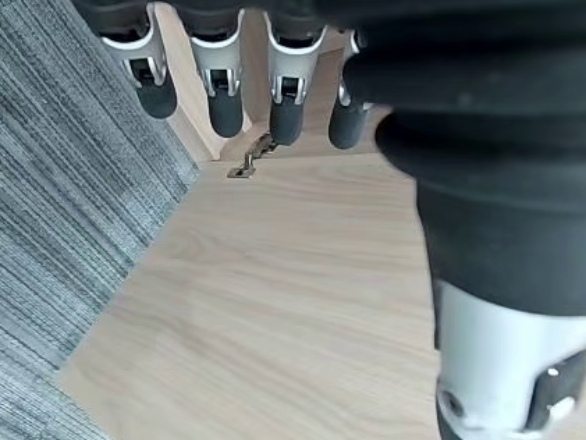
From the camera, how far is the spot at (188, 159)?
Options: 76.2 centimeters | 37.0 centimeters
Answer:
76.2 centimeters
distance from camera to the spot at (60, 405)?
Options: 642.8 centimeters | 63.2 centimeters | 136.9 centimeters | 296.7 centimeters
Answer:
63.2 centimeters
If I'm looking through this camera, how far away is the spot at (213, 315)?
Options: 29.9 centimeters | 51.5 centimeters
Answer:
51.5 centimeters
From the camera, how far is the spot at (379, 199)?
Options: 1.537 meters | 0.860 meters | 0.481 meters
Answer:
0.481 meters
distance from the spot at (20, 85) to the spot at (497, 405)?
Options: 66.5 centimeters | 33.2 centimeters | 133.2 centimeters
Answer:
66.5 centimeters
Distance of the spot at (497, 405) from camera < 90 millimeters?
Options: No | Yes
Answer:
Yes
